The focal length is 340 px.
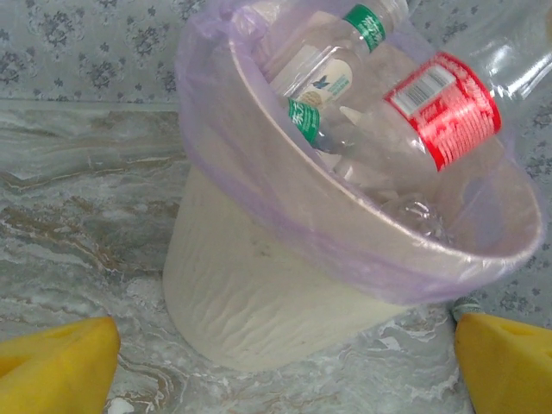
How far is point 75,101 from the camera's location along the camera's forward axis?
526 millimetres

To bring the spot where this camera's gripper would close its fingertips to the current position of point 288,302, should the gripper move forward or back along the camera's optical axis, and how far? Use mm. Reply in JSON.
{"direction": "forward", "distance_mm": 127}

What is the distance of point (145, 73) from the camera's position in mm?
555

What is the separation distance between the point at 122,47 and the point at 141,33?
3.5 centimetres

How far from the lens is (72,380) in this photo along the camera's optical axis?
75 mm

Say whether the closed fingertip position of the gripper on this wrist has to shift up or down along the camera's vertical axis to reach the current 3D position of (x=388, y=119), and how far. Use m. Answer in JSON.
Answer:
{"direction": "up", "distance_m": 0.090}

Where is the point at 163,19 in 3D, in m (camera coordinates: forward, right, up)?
(0.499, -0.174, 0.280)

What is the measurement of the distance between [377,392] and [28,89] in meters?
0.639

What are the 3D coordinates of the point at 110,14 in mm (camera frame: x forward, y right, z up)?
(457, -232, 264)

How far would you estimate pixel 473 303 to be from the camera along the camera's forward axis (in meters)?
0.574

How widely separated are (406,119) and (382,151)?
0.078 ft

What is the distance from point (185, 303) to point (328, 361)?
21.8 centimetres

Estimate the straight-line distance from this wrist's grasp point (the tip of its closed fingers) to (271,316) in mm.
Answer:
154

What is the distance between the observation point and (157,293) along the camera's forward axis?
389 mm

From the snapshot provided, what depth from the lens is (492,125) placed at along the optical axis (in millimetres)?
203

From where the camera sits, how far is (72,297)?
13.68 inches

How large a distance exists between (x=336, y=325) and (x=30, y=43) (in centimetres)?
51.4

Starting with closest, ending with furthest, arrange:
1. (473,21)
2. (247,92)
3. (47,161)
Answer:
(247,92)
(47,161)
(473,21)

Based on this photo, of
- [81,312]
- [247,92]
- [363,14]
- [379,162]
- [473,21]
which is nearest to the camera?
[247,92]

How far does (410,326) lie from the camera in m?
0.531

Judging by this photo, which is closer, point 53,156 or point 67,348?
point 67,348

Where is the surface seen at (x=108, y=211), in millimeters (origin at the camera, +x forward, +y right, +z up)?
(423, -216, -5)

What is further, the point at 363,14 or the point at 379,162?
the point at 363,14

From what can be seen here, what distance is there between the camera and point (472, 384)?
8.6 centimetres

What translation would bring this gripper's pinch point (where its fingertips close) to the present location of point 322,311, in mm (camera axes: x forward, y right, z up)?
(125, 26, -32)

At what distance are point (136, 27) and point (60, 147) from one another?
204 millimetres

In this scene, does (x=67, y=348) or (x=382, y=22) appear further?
(x=382, y=22)
